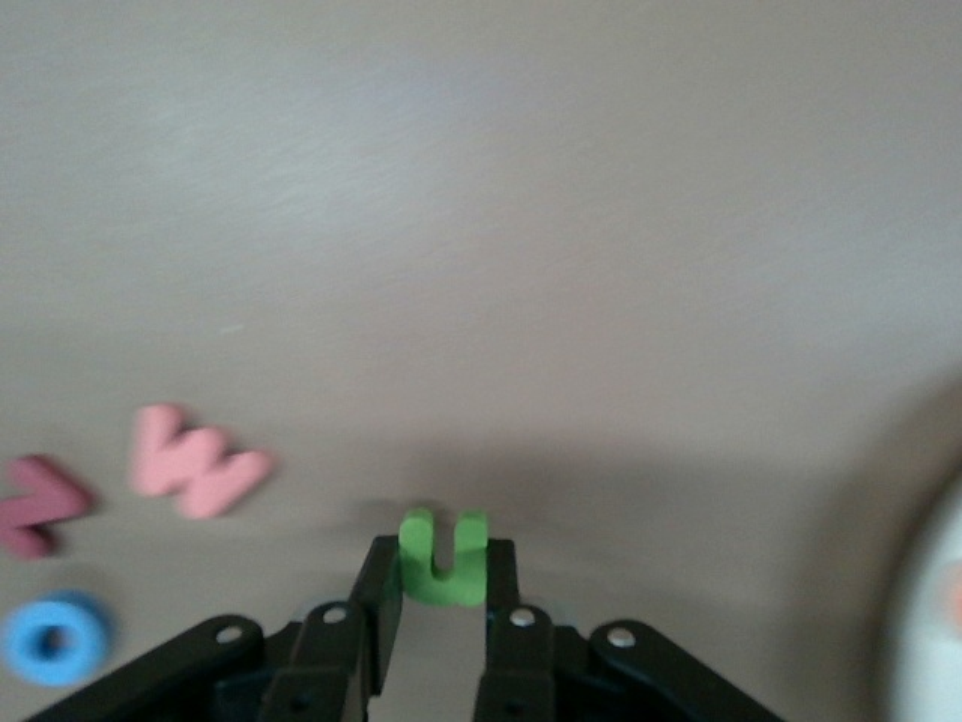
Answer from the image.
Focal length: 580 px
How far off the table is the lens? The camera is at 6.7 in.
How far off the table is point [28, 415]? Its height is 0.0 in.
